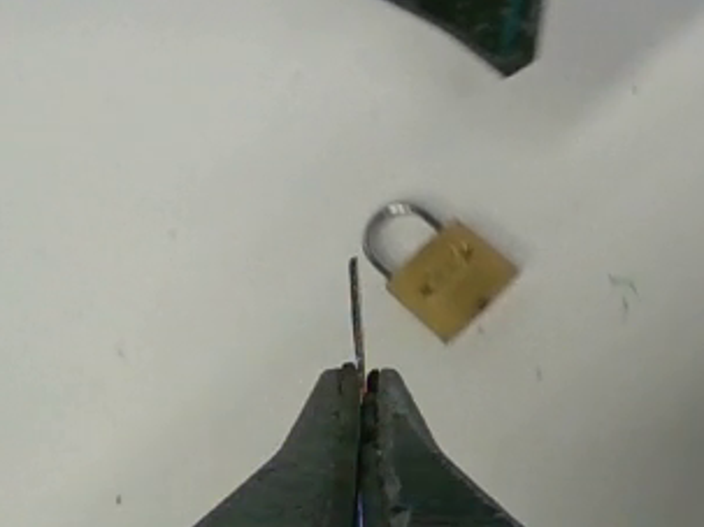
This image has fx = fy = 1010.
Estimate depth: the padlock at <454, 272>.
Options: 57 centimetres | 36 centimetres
36 centimetres
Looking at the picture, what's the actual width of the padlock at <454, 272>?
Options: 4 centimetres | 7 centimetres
4 centimetres
